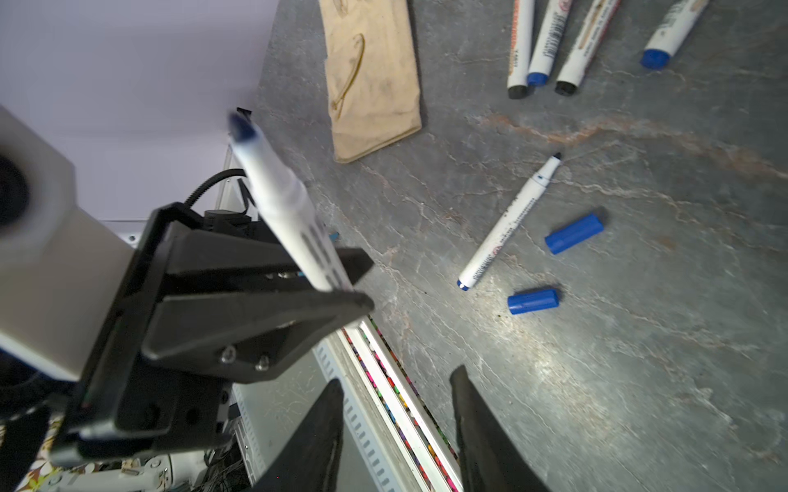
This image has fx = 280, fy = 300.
One statement says the black cap at (564, 87) is right of the image centre; another says it is left. Which should be rejected, the first or the second?
Answer:
the second
In the picture, if the black cap at (564, 87) slid a little to the left, would the sideways gap between the black cap at (564, 87) and the cream fabric glove at (370, 62) widen?
Answer:
no
If the black cap at (564, 87) gets picked up only if it is not farther from the camera than the cream fabric glove at (370, 62), does the black cap at (564, 87) get picked up?
Answer:
yes
If the stubby blue cap at (655, 58) were pushed toward the right edge of the photo, would it get horizontally farther from the cream fabric glove at (370, 62)?
Answer:
yes
If the left side of the image is trimmed away right up to the gripper, is the stubby blue cap at (655, 58) removed?
Answer:
no
Which direction should the cream fabric glove at (370, 62) be pushed, toward the camera or away from the camera, so it ends up the same distance from the lens as the stubby blue cap at (655, 58)?
Answer:
toward the camera
